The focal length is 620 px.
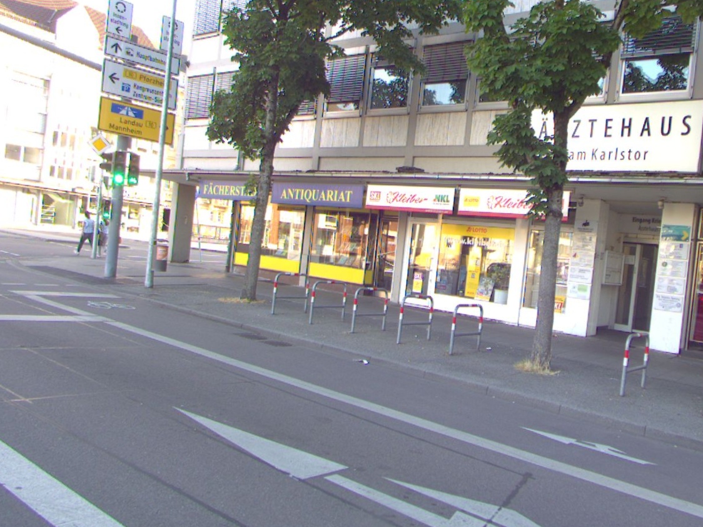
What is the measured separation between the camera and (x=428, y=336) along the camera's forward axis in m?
11.4

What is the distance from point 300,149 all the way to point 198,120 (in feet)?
20.7

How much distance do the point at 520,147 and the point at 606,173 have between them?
318 cm

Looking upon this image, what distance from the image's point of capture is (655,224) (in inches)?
551

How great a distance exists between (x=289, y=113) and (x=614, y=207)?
766 centimetres

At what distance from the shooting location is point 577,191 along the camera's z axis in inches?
477

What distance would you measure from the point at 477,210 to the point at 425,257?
4.07 meters

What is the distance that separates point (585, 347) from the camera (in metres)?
11.6

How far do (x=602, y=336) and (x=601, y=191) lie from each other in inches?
134

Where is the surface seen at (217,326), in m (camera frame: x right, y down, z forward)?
(-2.27, 1.05, 10.99)

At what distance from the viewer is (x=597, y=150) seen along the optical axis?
11.2m

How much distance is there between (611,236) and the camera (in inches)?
569

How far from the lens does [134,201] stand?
65.0 m

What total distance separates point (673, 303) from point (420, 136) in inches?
300

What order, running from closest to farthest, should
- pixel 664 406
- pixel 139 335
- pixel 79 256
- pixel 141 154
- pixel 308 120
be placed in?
pixel 664 406 < pixel 139 335 < pixel 308 120 < pixel 79 256 < pixel 141 154

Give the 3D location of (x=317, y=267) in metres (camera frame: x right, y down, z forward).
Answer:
(-0.96, 0.13, 18.62)

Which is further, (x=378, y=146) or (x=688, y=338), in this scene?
(x=378, y=146)

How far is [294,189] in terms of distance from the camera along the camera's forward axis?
1710 centimetres

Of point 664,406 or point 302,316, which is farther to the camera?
point 302,316

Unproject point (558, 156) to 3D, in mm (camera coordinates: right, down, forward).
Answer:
(3097, -1537, 8929)

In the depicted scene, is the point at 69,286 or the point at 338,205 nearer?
the point at 69,286

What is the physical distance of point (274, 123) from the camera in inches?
553

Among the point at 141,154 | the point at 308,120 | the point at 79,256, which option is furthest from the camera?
the point at 141,154
